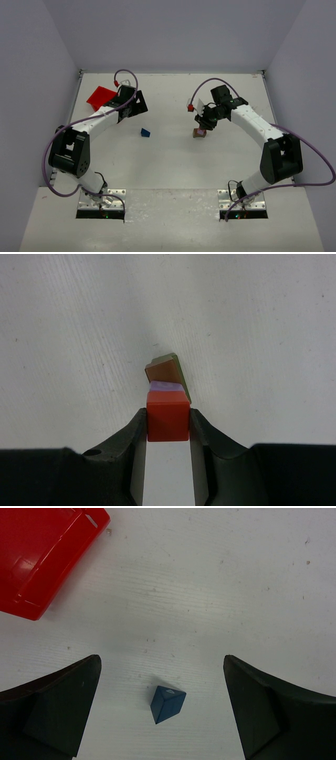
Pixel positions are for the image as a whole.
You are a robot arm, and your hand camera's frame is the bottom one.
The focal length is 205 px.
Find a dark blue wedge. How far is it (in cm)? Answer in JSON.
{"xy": [168, 704], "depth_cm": 22.5}
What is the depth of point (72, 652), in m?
0.22
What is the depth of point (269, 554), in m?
0.26
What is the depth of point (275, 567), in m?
0.27
